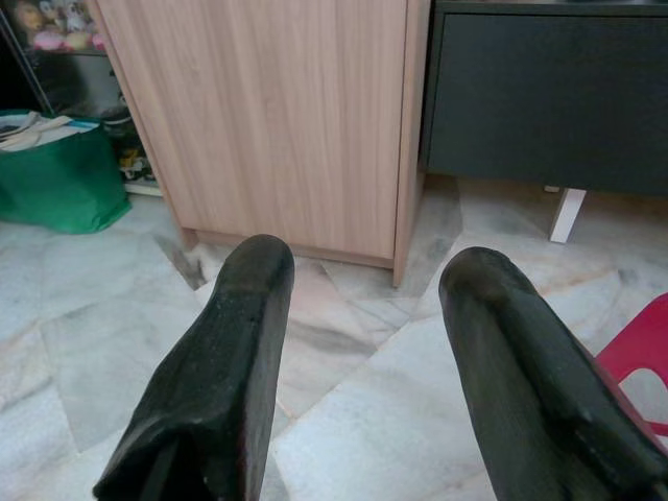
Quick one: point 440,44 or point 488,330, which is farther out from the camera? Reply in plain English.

Of point 488,330 and point 440,44, the more remote from the camera is point 440,44.

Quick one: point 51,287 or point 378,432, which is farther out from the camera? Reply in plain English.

Of point 378,432 and point 51,287, the more remote from the camera is point 51,287.

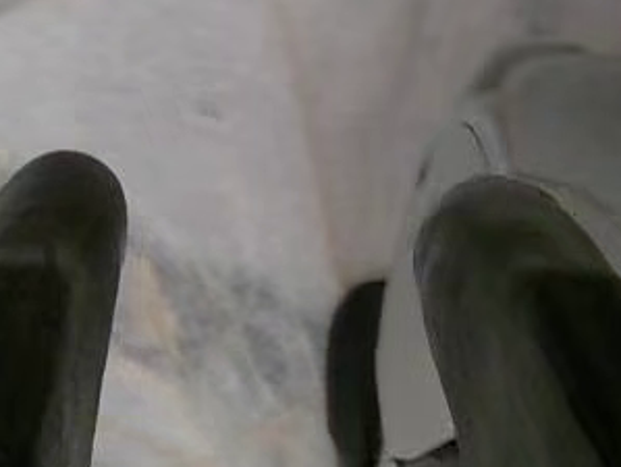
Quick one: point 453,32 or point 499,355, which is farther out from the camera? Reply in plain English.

Of point 499,355 and point 453,32, the more remote from the camera is point 453,32.

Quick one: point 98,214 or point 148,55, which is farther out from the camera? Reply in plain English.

Of point 148,55 and point 98,214, the more remote from the camera is point 148,55.

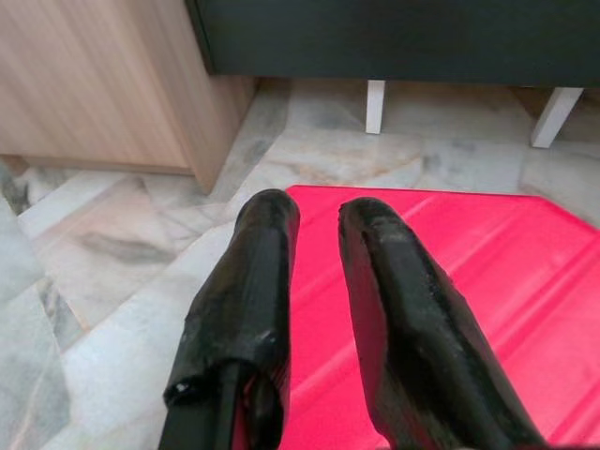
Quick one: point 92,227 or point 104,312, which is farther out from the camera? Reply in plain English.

Of point 104,312 and point 92,227, the more remote from the camera is point 92,227.

